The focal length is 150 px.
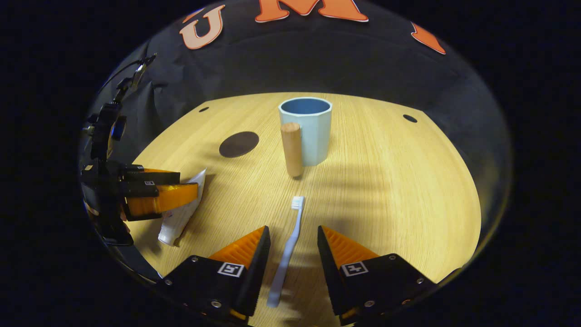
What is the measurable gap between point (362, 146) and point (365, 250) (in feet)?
0.75

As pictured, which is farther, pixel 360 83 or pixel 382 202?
pixel 360 83

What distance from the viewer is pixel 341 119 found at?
12.96 inches

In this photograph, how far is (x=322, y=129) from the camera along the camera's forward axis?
185mm

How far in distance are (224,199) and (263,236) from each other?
0.12 meters

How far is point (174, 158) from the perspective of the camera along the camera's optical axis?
31.5 cm

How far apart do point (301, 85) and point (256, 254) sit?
0.62m

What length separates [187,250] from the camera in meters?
0.16

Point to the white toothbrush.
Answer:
(288, 247)

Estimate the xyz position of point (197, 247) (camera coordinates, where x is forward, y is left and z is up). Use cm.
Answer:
(16.0, 12.7, -11.2)

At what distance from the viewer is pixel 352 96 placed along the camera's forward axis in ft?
1.44

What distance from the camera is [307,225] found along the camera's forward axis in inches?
6.78

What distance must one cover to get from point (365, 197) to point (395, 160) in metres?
0.12

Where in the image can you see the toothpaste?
(181, 213)

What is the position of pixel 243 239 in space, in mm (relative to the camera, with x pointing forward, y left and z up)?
(110, 35, -57)

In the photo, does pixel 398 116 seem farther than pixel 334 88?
No

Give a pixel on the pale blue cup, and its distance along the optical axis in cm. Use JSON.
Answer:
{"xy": [308, 131], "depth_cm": 18.1}

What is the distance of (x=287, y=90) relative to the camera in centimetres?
52.8

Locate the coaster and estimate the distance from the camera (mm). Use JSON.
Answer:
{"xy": [238, 144], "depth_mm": 304}

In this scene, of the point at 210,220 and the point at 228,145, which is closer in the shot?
the point at 210,220

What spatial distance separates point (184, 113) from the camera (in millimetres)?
783
